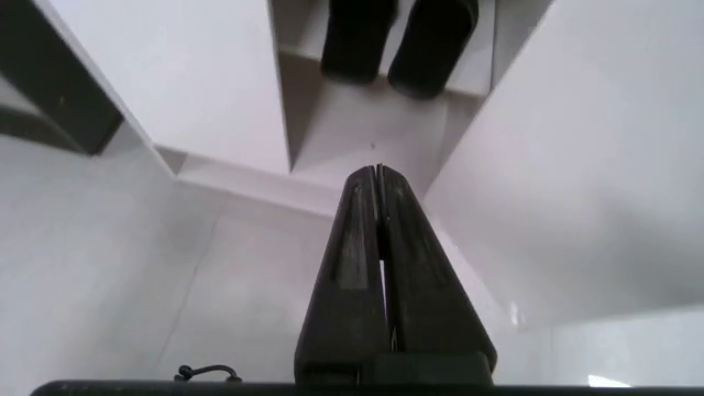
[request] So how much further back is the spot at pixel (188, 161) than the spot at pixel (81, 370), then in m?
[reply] Roughly 0.149 m
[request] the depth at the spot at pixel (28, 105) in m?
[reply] Roughly 0.632 m
